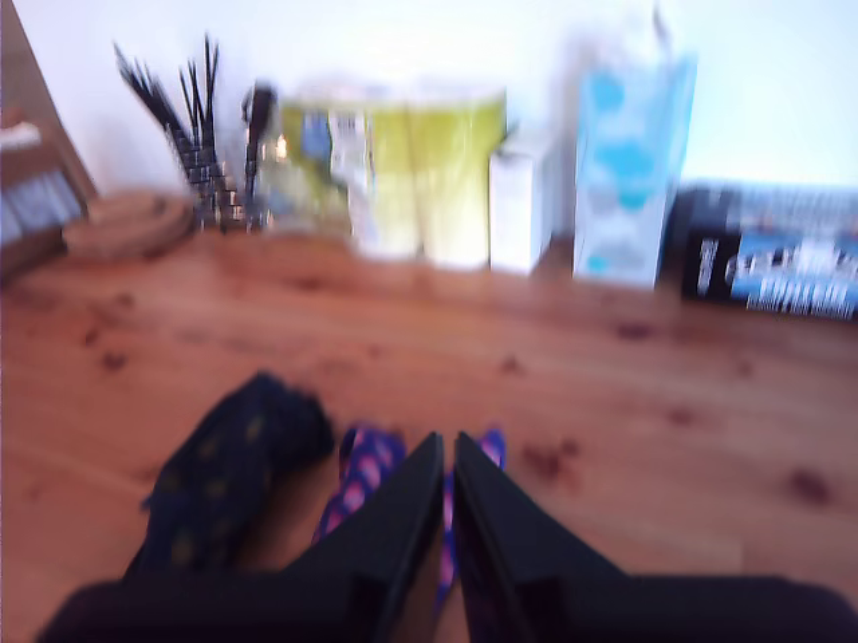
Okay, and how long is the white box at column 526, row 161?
7.0 inches
